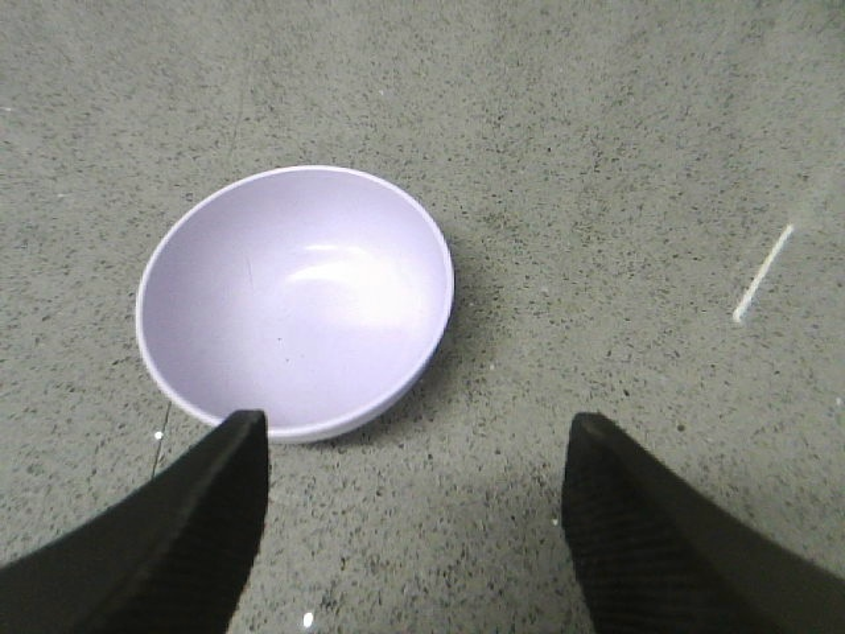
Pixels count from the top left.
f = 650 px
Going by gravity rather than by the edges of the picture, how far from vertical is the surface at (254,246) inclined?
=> 32 deg
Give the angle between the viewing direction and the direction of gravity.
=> 31 deg
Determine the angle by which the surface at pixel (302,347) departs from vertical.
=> 87 deg
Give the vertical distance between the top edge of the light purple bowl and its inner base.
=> 49 millimeters
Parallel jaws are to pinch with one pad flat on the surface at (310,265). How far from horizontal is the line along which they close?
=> 57 deg
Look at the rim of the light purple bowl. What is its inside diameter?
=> 127 millimeters
